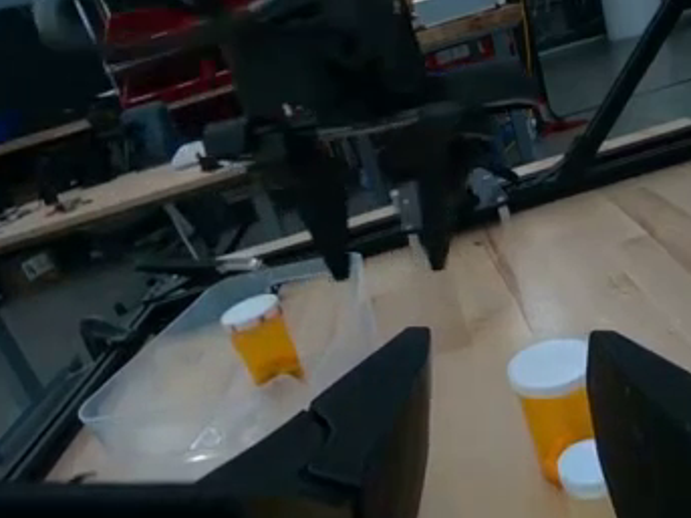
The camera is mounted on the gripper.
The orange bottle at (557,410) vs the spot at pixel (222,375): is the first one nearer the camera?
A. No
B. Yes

B

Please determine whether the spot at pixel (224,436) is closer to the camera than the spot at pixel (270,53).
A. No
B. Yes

A

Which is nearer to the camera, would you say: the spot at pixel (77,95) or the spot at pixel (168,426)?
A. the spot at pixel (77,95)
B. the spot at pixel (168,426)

B

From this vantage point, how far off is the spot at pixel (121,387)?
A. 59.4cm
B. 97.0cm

A

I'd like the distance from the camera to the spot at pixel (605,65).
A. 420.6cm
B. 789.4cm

A

